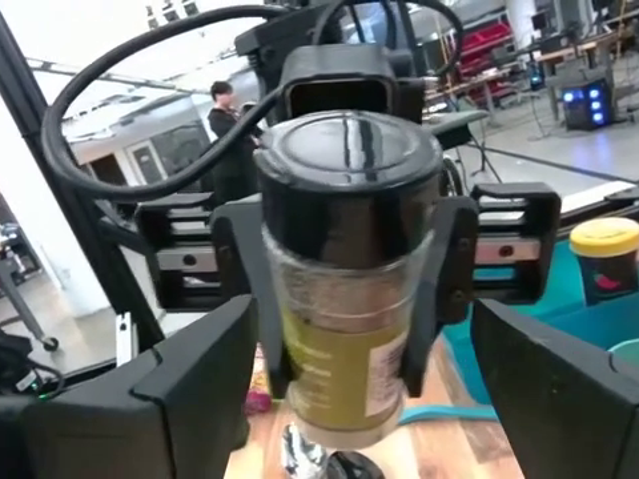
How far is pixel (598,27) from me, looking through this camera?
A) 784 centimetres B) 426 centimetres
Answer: B)
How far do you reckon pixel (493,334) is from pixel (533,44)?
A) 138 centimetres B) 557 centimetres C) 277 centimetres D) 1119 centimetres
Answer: B)
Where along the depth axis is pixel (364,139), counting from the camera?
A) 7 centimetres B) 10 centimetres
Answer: B)
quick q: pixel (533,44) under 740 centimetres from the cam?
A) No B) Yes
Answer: B)
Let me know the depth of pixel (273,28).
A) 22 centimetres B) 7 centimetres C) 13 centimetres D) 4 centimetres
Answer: A)
